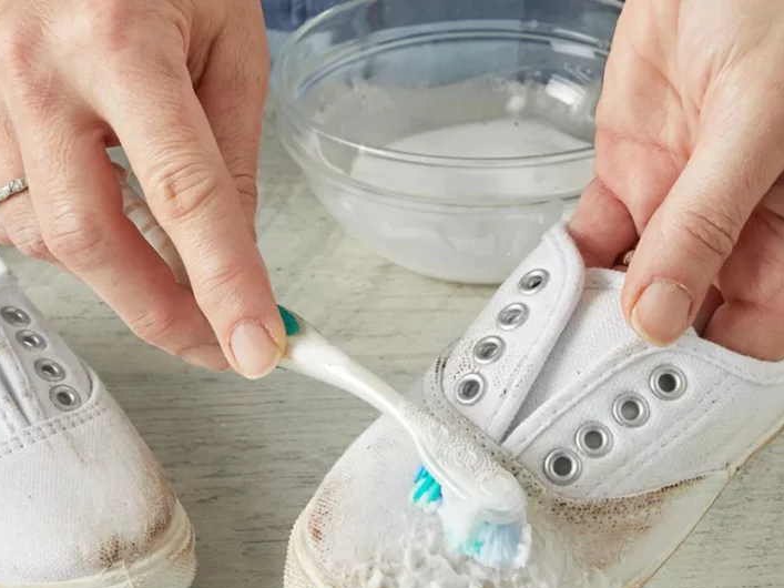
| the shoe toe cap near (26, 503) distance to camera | 50.2 centimetres |
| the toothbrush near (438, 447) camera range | 46.8 centimetres |
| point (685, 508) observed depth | 50.6 centimetres |
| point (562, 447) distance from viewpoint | 49.2 centimetres |
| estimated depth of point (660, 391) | 49.7 centimetres |
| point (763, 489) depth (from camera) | 55.0 centimetres |
